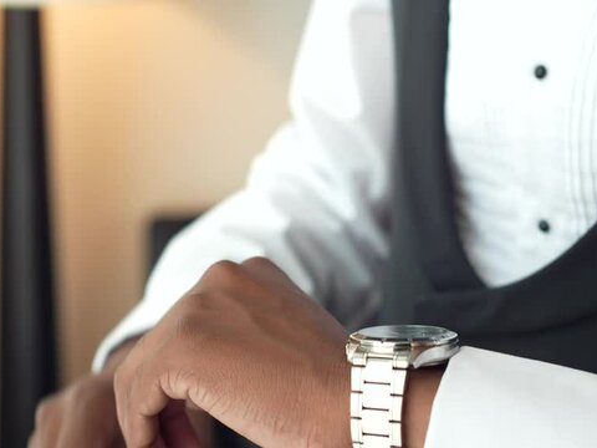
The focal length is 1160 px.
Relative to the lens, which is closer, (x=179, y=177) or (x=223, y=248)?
(x=223, y=248)

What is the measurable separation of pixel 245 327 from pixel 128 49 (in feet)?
5.00

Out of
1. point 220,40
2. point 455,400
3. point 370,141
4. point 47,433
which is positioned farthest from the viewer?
point 220,40

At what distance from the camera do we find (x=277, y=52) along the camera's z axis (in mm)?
2119

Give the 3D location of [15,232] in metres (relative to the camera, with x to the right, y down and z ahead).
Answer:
(-0.48, 0.01, 1.95)

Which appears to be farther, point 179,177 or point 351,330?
point 179,177

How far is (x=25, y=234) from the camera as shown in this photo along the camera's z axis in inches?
76.6

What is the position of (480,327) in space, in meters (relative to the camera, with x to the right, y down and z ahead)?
(0.13, 0.08, 0.86)

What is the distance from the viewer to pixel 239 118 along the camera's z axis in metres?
2.14

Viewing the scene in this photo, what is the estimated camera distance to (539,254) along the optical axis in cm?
89

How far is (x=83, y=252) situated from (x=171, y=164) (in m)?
0.24

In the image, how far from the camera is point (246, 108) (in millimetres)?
2139

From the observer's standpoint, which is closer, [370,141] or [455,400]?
[455,400]

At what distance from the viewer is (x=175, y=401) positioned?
0.75 metres

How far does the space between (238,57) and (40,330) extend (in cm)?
61

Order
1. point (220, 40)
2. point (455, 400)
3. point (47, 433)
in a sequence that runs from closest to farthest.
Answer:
point (455, 400)
point (47, 433)
point (220, 40)

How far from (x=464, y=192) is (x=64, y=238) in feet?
4.58

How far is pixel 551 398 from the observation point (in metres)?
0.61

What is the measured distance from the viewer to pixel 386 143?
1.04m

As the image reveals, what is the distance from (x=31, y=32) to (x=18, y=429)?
681mm

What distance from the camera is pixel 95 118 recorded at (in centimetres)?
216

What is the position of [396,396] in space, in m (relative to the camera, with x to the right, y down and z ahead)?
(0.05, 0.09, 0.62)

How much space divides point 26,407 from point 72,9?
2.38 ft
